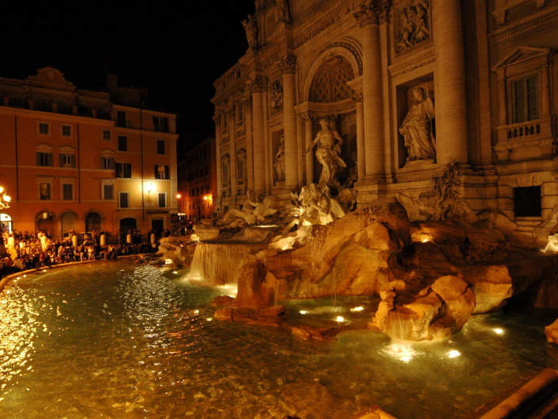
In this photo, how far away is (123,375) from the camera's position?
6.26 m

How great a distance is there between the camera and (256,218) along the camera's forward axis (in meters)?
17.5

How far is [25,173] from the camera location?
26582 mm

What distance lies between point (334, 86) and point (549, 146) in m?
10.8

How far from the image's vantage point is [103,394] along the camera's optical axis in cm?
565

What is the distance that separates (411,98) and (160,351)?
12.9m

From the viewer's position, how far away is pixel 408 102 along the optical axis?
15.1 m

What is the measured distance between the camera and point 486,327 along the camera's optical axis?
7.94 metres

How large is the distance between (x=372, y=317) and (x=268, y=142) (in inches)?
628

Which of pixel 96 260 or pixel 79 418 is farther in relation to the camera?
pixel 96 260

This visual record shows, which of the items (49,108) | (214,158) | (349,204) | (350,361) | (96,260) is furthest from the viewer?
(214,158)

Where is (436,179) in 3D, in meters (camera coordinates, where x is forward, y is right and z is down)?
(12.50, 5.15, -0.99)

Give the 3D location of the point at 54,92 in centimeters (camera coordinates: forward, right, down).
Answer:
(2826, -1721, -897)

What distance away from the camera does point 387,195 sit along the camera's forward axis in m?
14.7

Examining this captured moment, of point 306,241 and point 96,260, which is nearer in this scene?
point 306,241

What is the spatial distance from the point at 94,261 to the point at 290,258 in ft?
42.6

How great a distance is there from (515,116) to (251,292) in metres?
9.72

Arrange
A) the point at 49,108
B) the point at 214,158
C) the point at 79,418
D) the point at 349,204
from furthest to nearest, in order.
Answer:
the point at 214,158
the point at 49,108
the point at 349,204
the point at 79,418

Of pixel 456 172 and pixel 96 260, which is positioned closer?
pixel 456 172

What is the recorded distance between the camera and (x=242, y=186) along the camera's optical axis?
25.7 metres

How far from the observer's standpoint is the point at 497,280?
324 inches

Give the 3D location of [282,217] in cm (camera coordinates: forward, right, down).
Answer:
(1722, 17, 38)

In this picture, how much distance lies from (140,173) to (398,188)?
78.6ft
